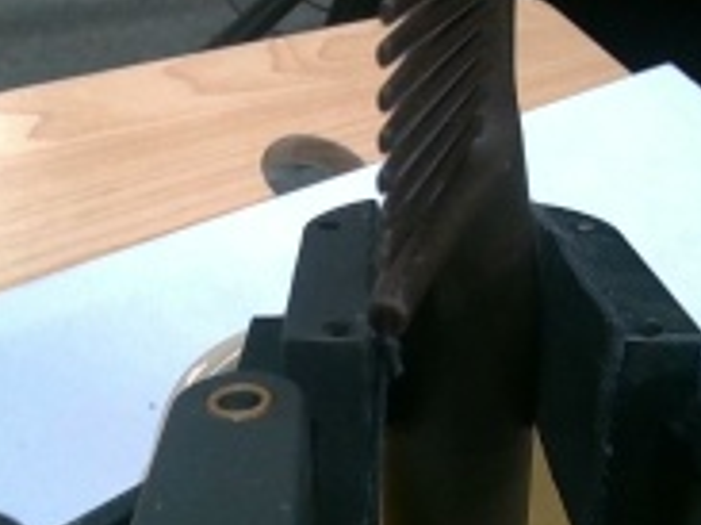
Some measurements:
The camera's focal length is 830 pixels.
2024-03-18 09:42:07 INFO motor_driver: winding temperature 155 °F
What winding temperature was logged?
155 °F
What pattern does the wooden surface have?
Light brown wood grain
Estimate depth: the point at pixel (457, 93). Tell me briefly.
I'd say 8.9 cm.
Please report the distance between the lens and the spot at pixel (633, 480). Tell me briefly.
Approximately 7.9 cm.
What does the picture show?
A close view of a dark brown, ridged object between black gripper jaws, above a white sheet on a wooden surface.
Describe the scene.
A dark brown object with a row of slanted, tooth-like ridges stands upright between two black gripper jaws. Behind it, a white sheet lies on a light wooden surface, with a round opening or disc partly visible at the sheet's edge. The corners at the top are darker, with grey at the left.
